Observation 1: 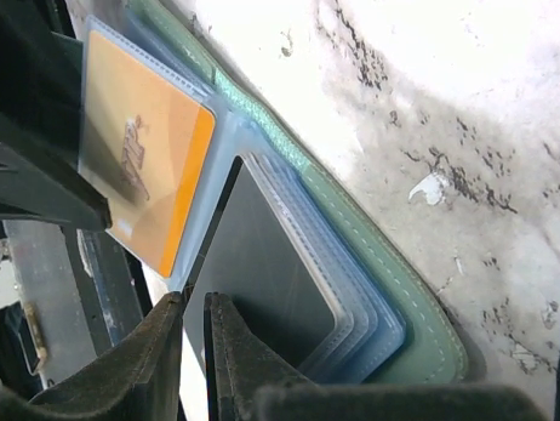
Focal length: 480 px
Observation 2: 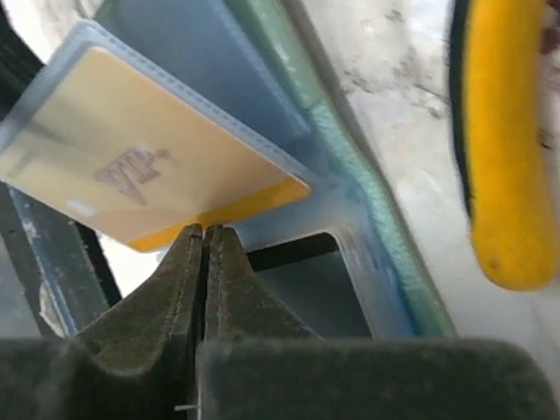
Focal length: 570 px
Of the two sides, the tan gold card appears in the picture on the left.
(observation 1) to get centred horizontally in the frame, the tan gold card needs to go right.
